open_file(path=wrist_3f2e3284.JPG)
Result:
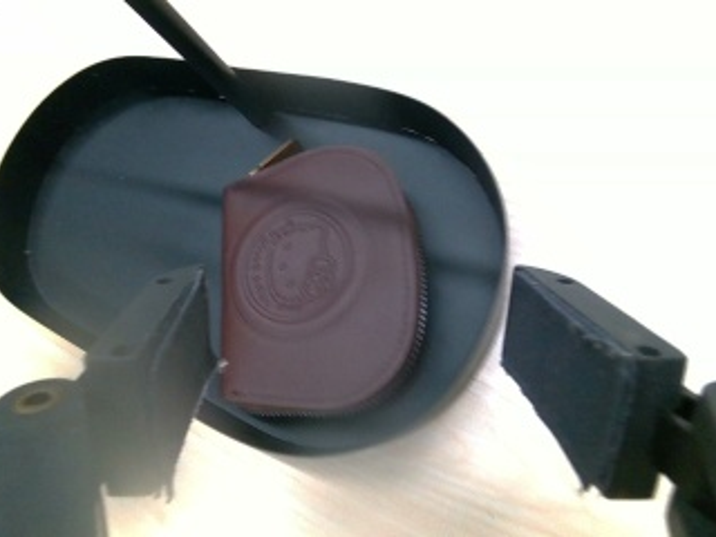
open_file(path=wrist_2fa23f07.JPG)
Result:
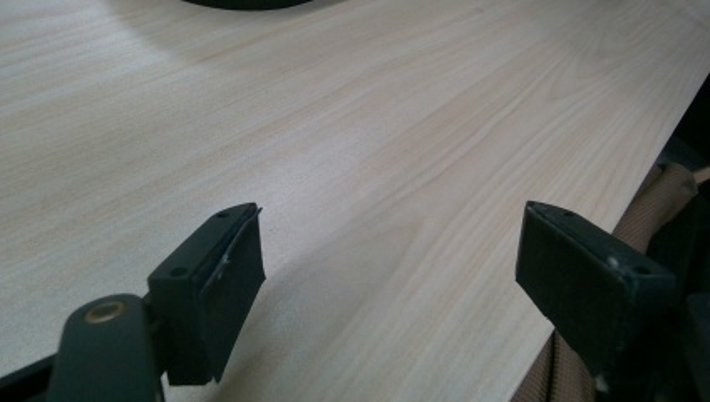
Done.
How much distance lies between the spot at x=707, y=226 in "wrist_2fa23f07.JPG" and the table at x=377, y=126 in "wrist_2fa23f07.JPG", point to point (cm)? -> 28.6cm
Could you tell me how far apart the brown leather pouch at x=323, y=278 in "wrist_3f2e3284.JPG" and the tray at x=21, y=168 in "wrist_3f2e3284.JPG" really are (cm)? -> 22.9cm
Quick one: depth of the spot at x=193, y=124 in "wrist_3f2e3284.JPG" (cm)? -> 27.1cm
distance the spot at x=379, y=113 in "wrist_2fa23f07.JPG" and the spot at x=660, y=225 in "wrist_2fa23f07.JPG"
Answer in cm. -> 25.6cm
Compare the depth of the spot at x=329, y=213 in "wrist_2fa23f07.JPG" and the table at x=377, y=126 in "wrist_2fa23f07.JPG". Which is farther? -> the table at x=377, y=126 in "wrist_2fa23f07.JPG"
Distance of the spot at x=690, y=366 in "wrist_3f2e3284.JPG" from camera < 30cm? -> yep
